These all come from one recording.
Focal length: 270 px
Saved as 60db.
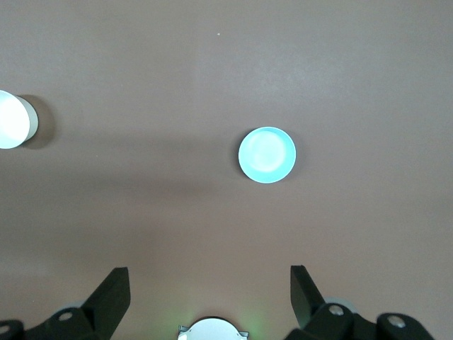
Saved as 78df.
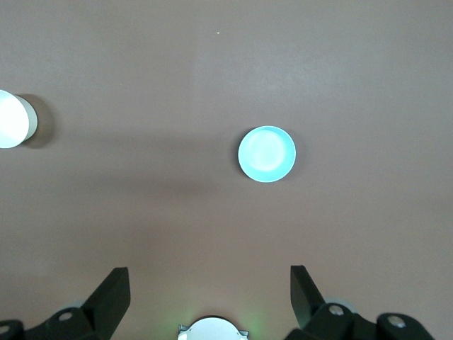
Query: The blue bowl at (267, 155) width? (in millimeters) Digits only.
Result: 123
